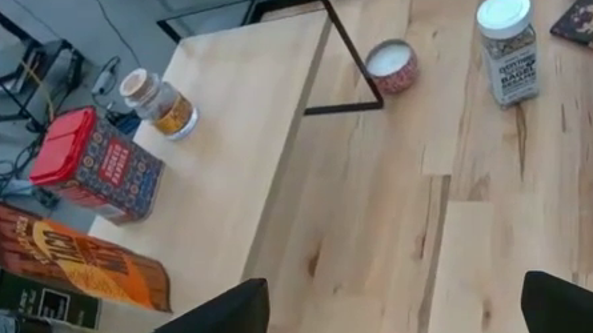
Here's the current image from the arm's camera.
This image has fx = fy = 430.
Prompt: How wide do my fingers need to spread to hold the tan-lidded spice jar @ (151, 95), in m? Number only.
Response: 0.038

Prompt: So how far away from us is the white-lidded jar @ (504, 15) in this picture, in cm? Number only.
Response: 37.4

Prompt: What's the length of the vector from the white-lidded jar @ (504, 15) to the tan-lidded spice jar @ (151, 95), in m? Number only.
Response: 0.316

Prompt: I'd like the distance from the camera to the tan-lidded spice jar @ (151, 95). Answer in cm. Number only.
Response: 37.4

